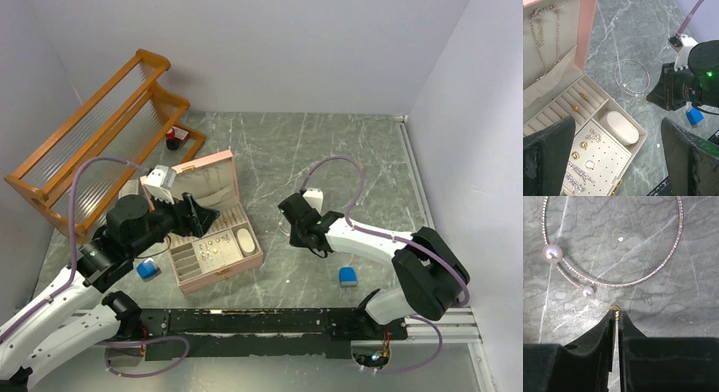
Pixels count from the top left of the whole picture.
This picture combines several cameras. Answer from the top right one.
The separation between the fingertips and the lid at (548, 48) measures 143 millimetres.
